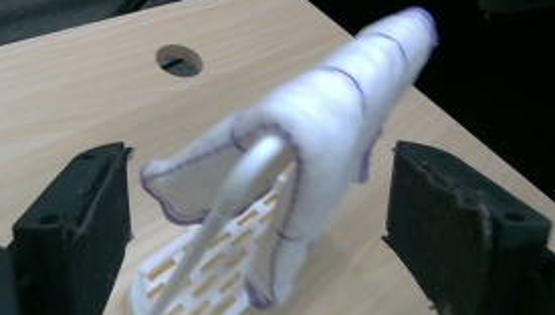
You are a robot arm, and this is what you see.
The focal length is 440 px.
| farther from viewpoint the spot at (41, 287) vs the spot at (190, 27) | The spot at (190, 27). |
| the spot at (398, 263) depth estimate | 0.384 meters. |
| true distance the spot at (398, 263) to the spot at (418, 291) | 0.026 meters. |
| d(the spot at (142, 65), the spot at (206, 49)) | 0.079 meters. |
